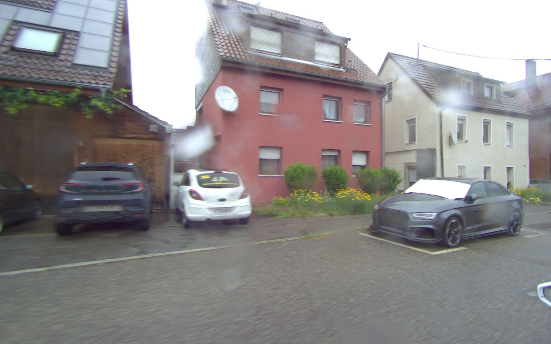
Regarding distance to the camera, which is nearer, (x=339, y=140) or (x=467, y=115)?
(x=339, y=140)

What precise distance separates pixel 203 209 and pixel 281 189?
18.1 ft

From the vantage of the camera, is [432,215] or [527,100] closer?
[432,215]

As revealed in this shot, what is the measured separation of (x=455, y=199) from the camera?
6276 millimetres

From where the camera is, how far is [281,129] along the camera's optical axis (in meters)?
11.9

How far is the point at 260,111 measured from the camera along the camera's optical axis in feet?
38.5

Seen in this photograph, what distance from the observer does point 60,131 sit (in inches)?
356

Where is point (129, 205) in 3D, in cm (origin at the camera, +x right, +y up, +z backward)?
(-316, -65, -605)

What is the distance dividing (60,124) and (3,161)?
1820 mm

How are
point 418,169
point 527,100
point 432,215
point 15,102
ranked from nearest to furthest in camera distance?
point 432,215, point 15,102, point 418,169, point 527,100

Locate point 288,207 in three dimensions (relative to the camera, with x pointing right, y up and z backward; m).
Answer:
(0.34, -1.02, -8.97)

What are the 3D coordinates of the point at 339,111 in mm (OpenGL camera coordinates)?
(2917, 2831, -13219)

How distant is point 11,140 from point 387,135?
18.4 meters

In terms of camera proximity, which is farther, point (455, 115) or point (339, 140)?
point (455, 115)

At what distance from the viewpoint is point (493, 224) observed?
685 cm

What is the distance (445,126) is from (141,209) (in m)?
16.2

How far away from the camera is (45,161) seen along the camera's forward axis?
888 cm

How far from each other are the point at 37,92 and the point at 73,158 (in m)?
2.13

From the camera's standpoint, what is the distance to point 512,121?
1867 centimetres

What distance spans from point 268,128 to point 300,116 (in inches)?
63.5

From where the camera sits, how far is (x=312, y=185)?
1254cm

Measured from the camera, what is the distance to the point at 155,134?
33.0 ft

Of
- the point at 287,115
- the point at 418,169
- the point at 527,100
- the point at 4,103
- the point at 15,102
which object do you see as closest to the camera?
the point at 4,103
